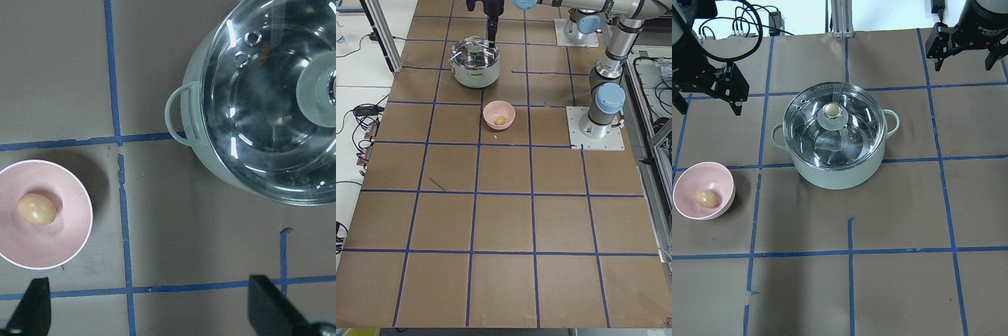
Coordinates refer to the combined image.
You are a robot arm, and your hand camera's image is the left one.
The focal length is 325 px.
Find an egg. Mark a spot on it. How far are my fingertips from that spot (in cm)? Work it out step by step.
Where the fingertips would meet: at (146, 285), depth: about 16.0 cm
Egg: at (38, 209), depth: about 45.7 cm
Forward = object depth - fingertip depth = 45.7 - 16.0 = 29.7 cm
Right of the fingertips: about -13.0 cm
Down from the fingertips: about -0.1 cm
Straight-line distance = sqrt(forward^2 + right^2 + down^2) = sqrt(29.7^2 + (-13.0)^2 + (-0.1)^2) = 32.4 cm
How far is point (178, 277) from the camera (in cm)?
50.3
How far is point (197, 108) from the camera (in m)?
0.351
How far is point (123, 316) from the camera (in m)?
0.513
